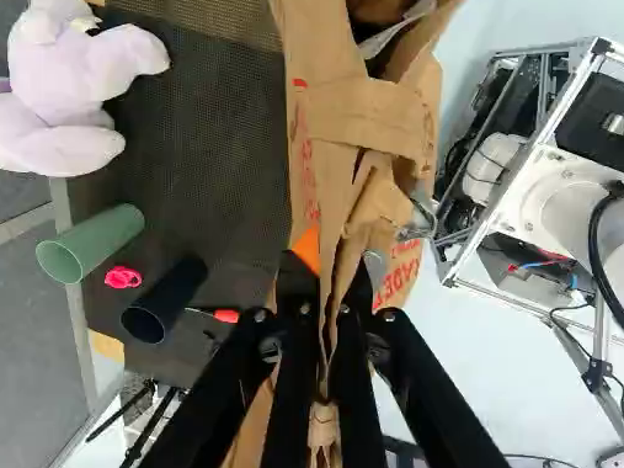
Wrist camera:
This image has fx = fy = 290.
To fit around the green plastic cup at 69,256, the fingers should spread 8 centimetres.
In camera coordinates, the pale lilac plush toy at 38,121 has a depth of 42 centimetres.
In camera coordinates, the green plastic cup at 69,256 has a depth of 53 centimetres.
